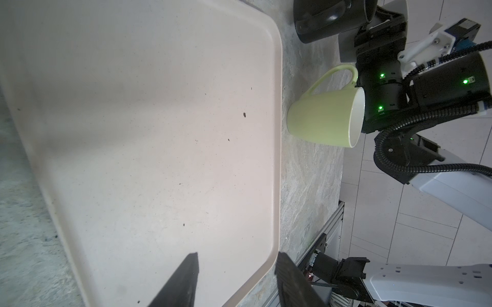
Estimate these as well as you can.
Q1. If this photo were printed on thin paper and viewed from the back against a light, which side would the light green cup located at (325, 117) be on, right or left?
A1. left

Q2. If you cut the picture in two and binned the half with the black cup located at (323, 18), which half, right or left, did you bin?
A2. right

Q3. Does a leftward nudge carry the black cup located at (323, 18) toward the centre or away from the centre of the image?
A3. toward the centre

